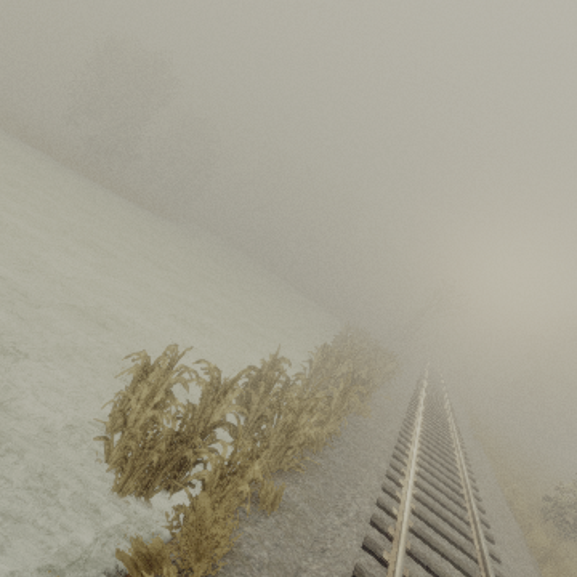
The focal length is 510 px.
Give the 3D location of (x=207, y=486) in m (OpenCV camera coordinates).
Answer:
(-0.93, 2.17, 5.99)

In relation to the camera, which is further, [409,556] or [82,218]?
[82,218]

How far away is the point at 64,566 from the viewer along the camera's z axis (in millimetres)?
5406

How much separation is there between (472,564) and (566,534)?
38.6ft

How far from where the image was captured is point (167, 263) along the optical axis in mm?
25874

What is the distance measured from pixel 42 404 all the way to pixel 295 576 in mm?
4249

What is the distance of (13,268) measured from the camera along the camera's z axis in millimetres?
11885

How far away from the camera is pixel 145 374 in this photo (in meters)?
7.60

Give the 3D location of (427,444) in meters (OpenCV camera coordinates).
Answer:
(4.27, 4.77, 17.28)

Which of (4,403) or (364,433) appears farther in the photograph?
(364,433)

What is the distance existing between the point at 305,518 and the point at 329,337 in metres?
29.5

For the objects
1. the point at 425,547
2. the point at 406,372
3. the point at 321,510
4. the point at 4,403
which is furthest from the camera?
the point at 406,372

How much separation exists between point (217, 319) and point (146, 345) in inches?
311

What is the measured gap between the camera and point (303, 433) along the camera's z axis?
904cm

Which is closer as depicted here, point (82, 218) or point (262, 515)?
point (262, 515)

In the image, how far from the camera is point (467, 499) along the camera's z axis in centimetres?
1374

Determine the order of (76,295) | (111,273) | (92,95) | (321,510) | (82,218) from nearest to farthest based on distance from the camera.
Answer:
(321,510) → (76,295) → (111,273) → (82,218) → (92,95)

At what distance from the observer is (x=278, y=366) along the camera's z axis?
12.8 metres
